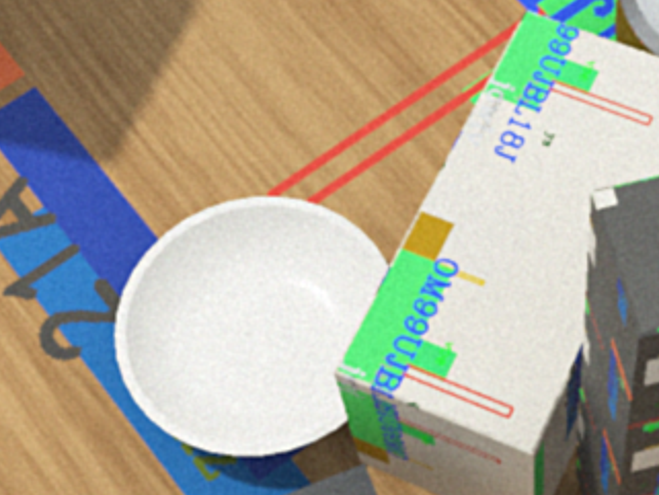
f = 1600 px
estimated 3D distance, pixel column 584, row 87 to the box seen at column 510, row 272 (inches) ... 2.5
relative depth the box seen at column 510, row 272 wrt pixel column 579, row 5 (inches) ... -5.0
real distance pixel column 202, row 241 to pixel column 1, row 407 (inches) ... 3.2
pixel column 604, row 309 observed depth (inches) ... 13.7
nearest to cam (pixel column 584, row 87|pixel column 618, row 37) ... pixel column 584, row 87
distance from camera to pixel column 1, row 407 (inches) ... 20.5
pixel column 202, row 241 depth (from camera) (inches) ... 20.6
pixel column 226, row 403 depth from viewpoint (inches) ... 20.0
